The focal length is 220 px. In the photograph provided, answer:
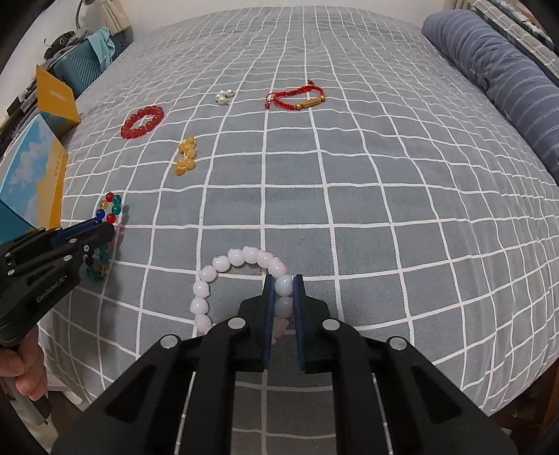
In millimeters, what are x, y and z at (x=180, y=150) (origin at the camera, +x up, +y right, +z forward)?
(81, -104, 203)

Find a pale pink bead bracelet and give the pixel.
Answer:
[224,267]

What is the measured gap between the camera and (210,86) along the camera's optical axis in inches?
11.14

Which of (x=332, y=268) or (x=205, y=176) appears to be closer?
(x=332, y=268)

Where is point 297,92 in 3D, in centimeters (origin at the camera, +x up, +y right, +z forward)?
(17.7, 2.3, 24.5)

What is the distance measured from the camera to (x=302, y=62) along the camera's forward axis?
325mm

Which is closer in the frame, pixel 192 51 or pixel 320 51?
pixel 320 51

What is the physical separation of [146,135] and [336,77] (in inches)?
11.65

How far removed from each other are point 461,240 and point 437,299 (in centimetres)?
6.4

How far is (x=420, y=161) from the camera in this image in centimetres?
18.2

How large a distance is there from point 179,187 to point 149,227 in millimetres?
45

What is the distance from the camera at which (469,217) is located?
0.15 meters

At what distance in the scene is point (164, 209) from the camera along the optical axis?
172 millimetres

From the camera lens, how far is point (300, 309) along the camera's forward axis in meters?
0.08

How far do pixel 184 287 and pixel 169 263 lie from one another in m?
0.03

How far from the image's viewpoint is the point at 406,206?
0.522ft

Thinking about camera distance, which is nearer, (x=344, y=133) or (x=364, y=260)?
(x=364, y=260)

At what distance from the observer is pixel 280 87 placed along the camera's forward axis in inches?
10.30
